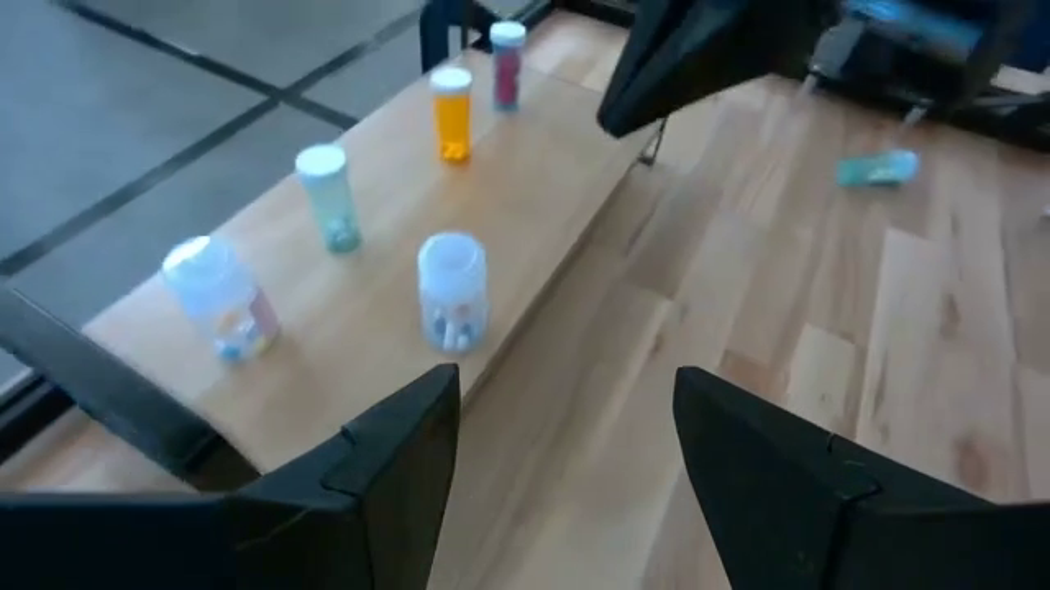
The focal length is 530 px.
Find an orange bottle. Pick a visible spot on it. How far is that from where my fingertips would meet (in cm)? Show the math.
Where the fingertips would meet: at (577, 392), depth ≈ 11.0 cm
Orange bottle: at (450, 79), depth ≈ 34.2 cm
Ahead = object depth - fingertip depth = 34.2 - 11.0 = 23.2 cm
Right of the fingertips ≈ -6.1 cm
Down from the fingertips ≈ -16.1 cm
Distance = √(ahead² + right² + down²) = √(23.2² + (-6.1)² + (-16.1)²) = 28.9 cm
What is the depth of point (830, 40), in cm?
58.7
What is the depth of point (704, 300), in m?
0.376
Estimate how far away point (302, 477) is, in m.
0.061
